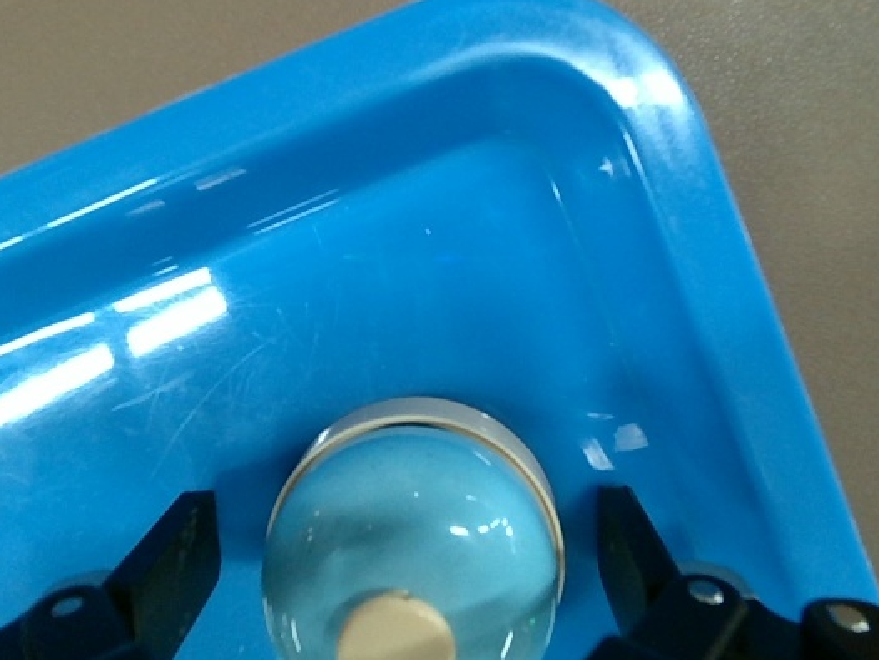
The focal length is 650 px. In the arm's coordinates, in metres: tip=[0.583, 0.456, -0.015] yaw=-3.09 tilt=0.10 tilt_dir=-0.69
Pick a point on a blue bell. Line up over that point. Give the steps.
Blue bell: pixel (410, 537)
Going straight down, the gripper lands at: (407, 500)
Error right in the picture ≈ 0.008 m
Error up in the picture ≈ 0.016 m, ignoring height (the point only appears below the landing spot because of the viewpoint)
Picture right, in the arm's axes = (cos(yaw), sin(yaw)) = (cos(-3.09), sin(-3.09)) = (-0.999, -0.052)
Picture up, in the arm's axes = (-sin(yaw), cos(yaw)) = (0.052, -0.999)
Move = error right * picture right + error up * picture up = 0.008 * (-0.999, -0.052) + 0.016 * (0.052, -0.999) = (-0.007, -0.016) m
Goal = tip + move = (0.583, 0.456) + (-0.007, -0.016) = (0.576, 0.440) m
Distance to move = sqrt((-0.007)^2 + (-0.016)^2) = 0.017 m
Lined up before moving (within 0.02 m)? 0.017 < 0.02, so yes
